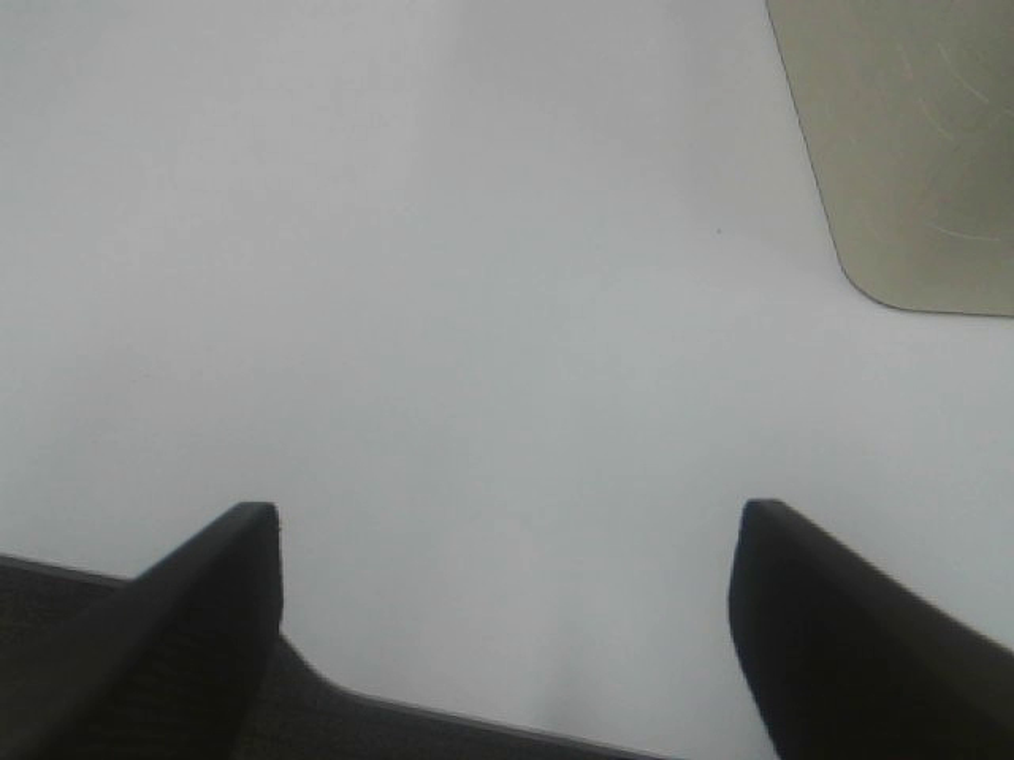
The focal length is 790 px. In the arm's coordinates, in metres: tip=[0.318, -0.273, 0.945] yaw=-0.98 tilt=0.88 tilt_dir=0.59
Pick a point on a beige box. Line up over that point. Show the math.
Beige box: at (911, 143)
Going straight down, the gripper lands at: (493, 707)
Gap right in the picture ≈ 0.197 m
Gap up in the picture ≈ 0.239 m
Picture right, in the arm's axes = (cos(yaw), sin(yaw)) = (cos(-0.98), sin(-0.98)) = (0.557, -0.830)
Picture up, in the arm's axes = (-sin(yaw), cos(yaw)) = (0.830, 0.557)
Move = gap right × picture right + gap up × picture up = 0.197 × (0.557, -0.830) + 0.239 × (0.830, 0.557) = (0.308, -0.030) m
Goal = tip + move = (0.318, -0.273) + (0.308, -0.030) = (0.626, -0.303) m
Length of the move = √(0.308² + (-0.030)²) = 0.309 m
Already lined up (within 0.02 m)? 0.309 ≥ 0.02, so no
